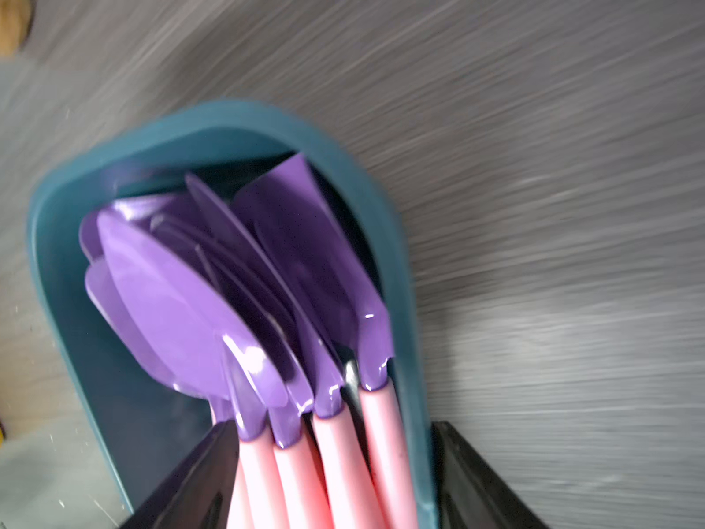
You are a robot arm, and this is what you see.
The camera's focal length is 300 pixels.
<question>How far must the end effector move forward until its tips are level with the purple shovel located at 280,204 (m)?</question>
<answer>Roughly 0.04 m.</answer>
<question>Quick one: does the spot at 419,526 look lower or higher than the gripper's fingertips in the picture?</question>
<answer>The spot at 419,526 is lower in the picture.</answer>
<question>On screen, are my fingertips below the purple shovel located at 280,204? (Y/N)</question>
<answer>Y.</answer>
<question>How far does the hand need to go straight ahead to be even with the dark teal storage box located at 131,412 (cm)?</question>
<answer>Close to 4 cm.</answer>
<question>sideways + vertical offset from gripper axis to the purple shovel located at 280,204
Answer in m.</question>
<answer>It's 0.02 m to the left and 0.06 m up in the gripper's frame.</answer>
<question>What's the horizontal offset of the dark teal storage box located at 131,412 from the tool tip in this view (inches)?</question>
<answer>4 in to the left, more or less.</answer>
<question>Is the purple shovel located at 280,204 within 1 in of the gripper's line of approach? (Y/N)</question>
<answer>N.</answer>
